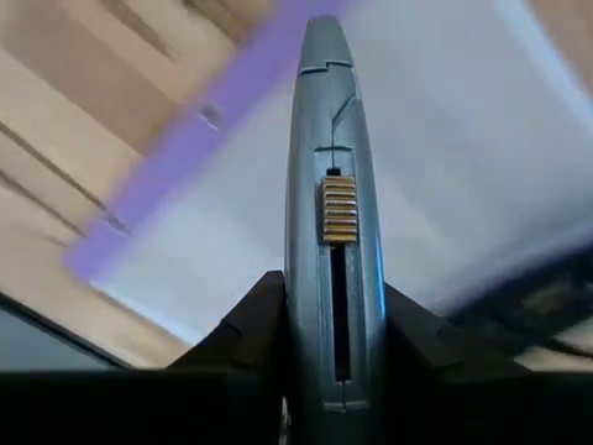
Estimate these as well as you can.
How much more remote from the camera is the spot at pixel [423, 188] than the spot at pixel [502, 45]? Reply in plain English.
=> The additional distance from the camera to the spot at pixel [423, 188], beyond the spot at pixel [502, 45], is 46 mm.
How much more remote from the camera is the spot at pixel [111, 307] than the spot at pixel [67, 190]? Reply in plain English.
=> The additional distance from the camera to the spot at pixel [111, 307], beyond the spot at pixel [67, 190], is 52 mm.
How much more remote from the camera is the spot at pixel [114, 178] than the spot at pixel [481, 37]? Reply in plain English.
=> The additional distance from the camera to the spot at pixel [114, 178], beyond the spot at pixel [481, 37], is 44 mm.
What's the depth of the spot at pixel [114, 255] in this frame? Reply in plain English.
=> The spot at pixel [114, 255] sits 295 mm from the camera.
